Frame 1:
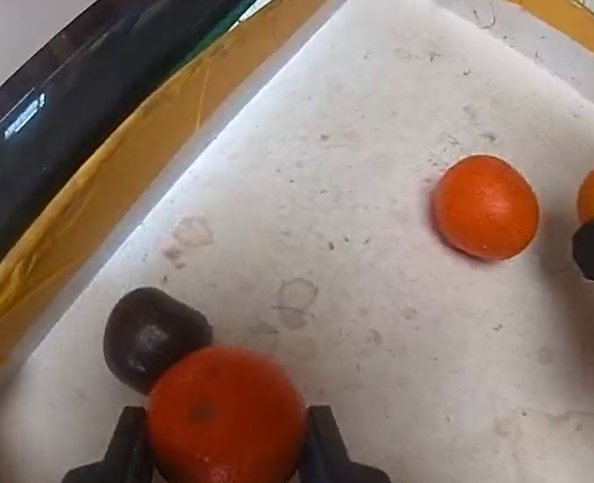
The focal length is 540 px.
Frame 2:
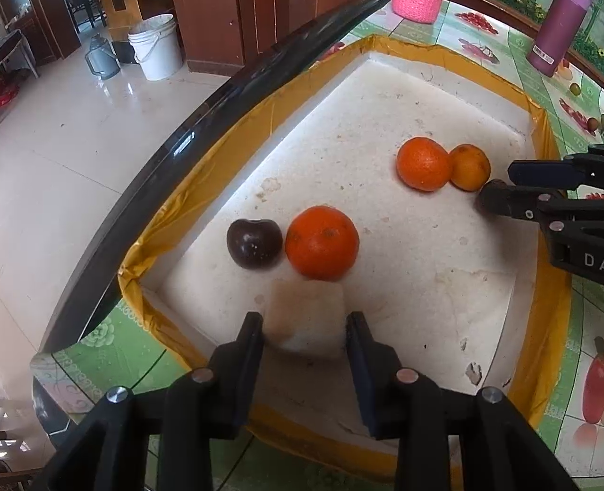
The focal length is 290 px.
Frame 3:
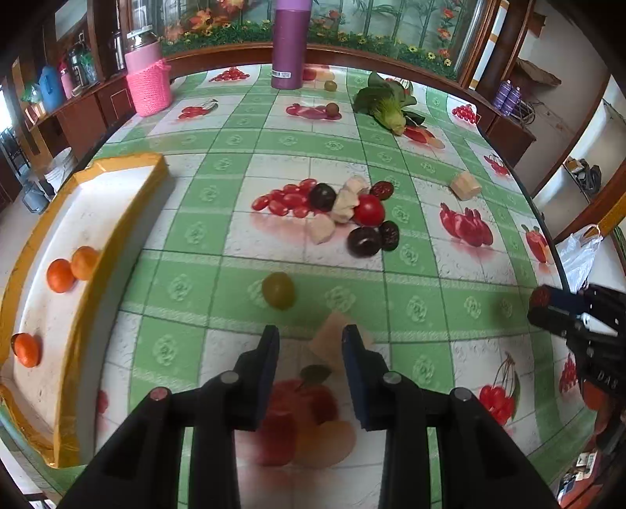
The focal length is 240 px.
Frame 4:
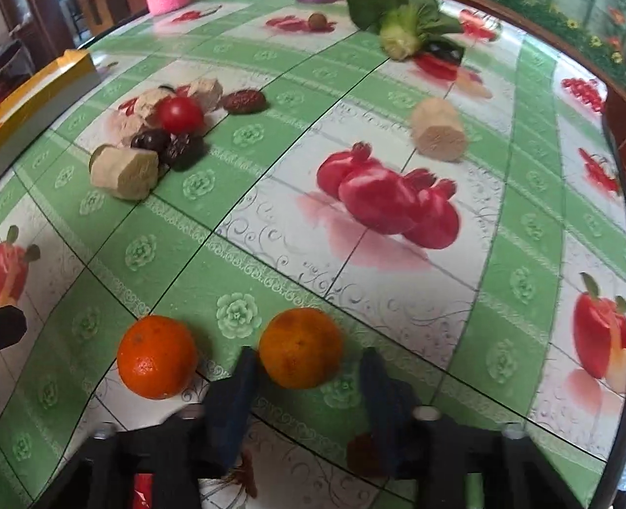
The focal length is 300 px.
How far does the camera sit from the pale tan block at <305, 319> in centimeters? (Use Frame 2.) 10.6
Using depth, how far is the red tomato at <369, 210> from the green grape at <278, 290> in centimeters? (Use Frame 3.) 10.2
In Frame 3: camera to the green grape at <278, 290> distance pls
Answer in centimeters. 16.0
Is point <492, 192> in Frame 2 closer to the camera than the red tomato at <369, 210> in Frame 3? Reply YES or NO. YES
